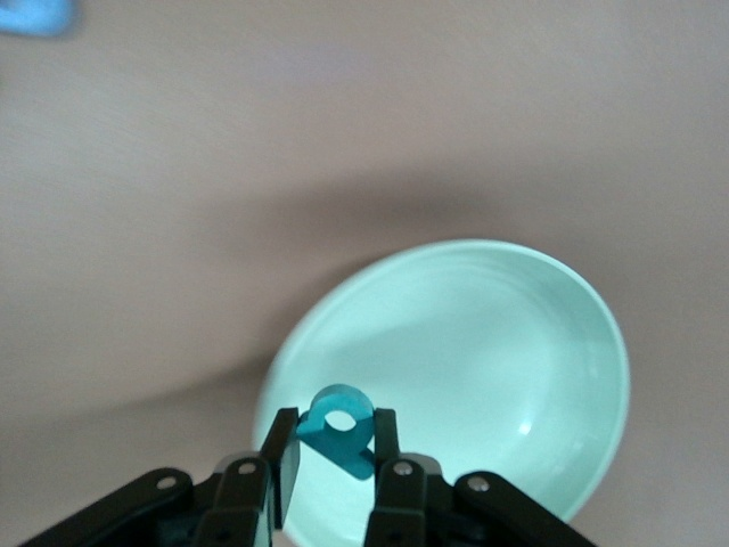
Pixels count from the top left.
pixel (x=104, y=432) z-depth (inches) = 8.5
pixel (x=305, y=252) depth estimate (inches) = 8.4
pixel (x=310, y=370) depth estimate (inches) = 8.4
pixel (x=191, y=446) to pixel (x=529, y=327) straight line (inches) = 7.4
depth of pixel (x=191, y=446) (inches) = 8.9
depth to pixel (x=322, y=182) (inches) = 8.1
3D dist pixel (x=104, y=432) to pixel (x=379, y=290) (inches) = 6.0
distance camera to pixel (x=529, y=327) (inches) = 9.4
